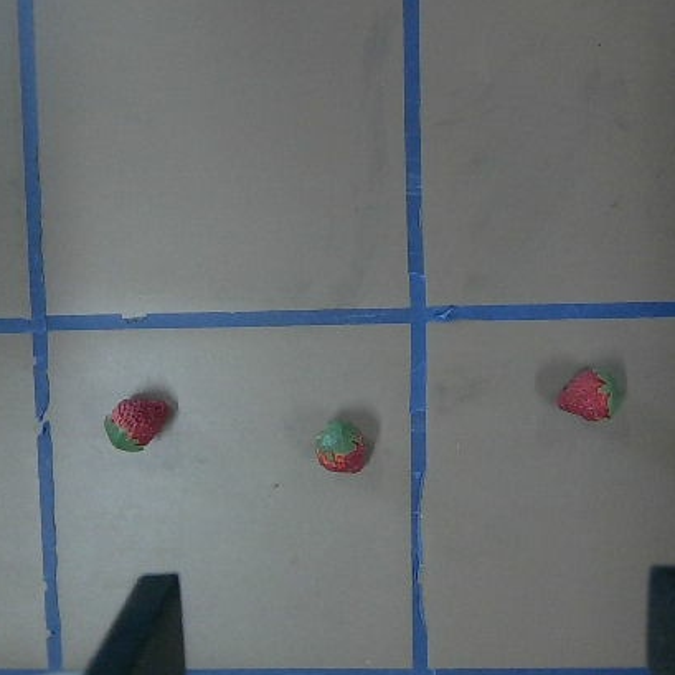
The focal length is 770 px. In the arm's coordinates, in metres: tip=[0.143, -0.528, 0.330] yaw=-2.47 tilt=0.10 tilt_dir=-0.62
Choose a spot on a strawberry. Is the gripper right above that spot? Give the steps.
Strawberry: pixel (590, 396)
Where the gripper would land: (391, 399)
Offset right in the image ≈ 0.117 m
Offset up in the image ≈ 0.003 m
Image right, in the arm's axes = (cos(yaw), sin(yaw)) = (cos(-2.47), sin(-2.47)) = (-0.783, -0.622)
Image up, in the arm's axes = (-sin(yaw), cos(yaw)) = (0.622, -0.783)
Move = offset right × image right + offset up × image up = 0.117 × (-0.783, -0.622) + 0.003 × (0.622, -0.783) = (-0.090, -0.075) m
New position = tip + move = (0.143, -0.528) + (-0.090, -0.075) = (0.053, -0.603) m
Length of the move = √((-0.090)² + (-0.075)²) = 0.117 m
Lined up (within 0.02 m)? 0.117 ≥ 0.02, so no
